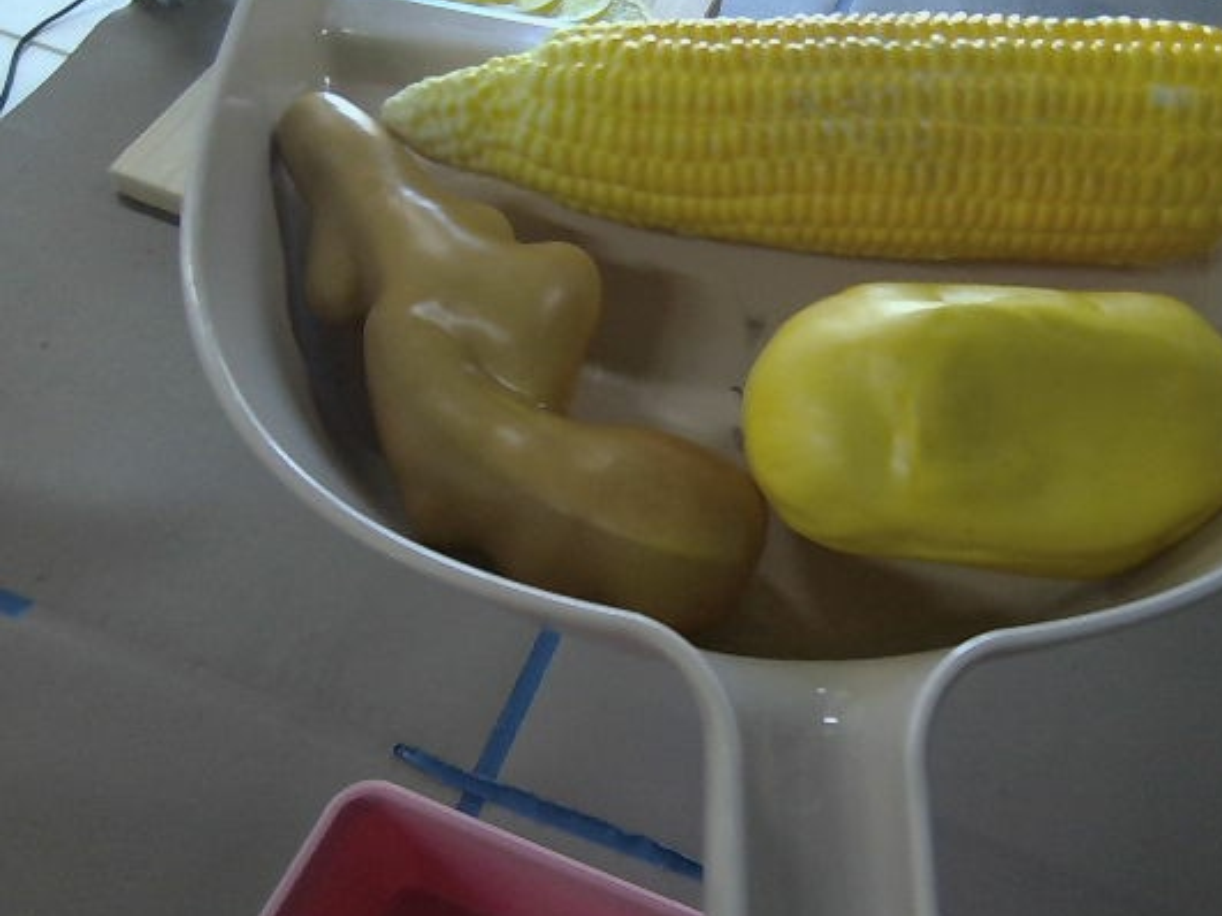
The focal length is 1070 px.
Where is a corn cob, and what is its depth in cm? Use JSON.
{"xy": [917, 136], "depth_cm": 21.0}
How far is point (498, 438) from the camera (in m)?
0.180
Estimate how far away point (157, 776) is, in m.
0.418
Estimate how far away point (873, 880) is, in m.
0.127
